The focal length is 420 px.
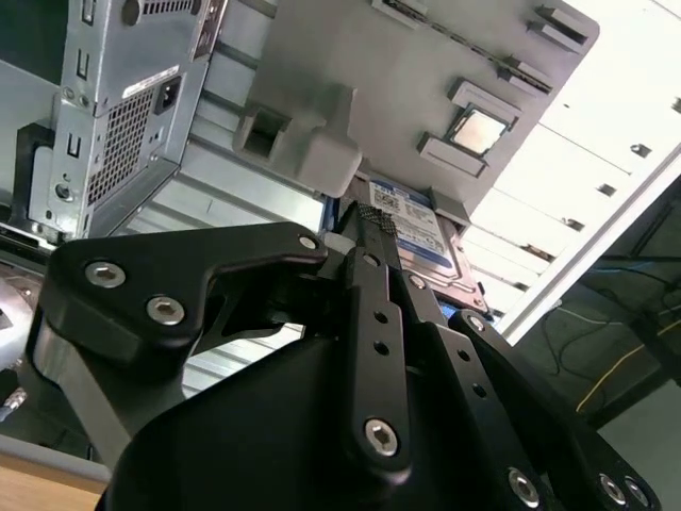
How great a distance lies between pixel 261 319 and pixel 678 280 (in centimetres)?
171.4

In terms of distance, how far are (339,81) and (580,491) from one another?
310 millimetres

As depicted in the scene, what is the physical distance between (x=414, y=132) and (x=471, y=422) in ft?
0.989

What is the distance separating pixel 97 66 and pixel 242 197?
8.78 inches

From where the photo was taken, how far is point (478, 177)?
1.150 feet

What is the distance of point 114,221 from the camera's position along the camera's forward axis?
0.273 m

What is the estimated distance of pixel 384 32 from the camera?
0.307 m

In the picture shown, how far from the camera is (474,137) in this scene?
0.337 meters

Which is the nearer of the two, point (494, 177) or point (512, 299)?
point (494, 177)

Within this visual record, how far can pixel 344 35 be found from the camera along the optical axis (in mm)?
310

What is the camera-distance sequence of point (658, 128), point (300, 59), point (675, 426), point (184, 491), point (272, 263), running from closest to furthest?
point (184, 491) → point (272, 263) → point (300, 59) → point (658, 128) → point (675, 426)

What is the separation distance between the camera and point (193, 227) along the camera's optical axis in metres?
0.412

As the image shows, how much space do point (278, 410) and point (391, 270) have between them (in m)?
0.070

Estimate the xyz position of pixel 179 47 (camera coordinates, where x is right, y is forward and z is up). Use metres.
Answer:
(-0.094, 0.246, 0.121)

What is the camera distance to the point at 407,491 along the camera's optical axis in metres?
0.063

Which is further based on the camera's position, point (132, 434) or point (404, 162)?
point (404, 162)

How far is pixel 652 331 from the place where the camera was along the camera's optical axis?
1368 millimetres

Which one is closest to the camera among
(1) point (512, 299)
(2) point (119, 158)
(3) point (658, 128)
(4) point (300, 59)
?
(2) point (119, 158)

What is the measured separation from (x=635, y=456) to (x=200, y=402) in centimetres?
207.9

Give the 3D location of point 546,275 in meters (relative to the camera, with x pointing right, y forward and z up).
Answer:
(0.209, 0.423, -0.022)

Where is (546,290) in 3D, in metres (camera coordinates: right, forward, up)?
(0.214, 0.433, -0.038)

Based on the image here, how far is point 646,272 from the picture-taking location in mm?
1364

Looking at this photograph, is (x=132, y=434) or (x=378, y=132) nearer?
(x=132, y=434)
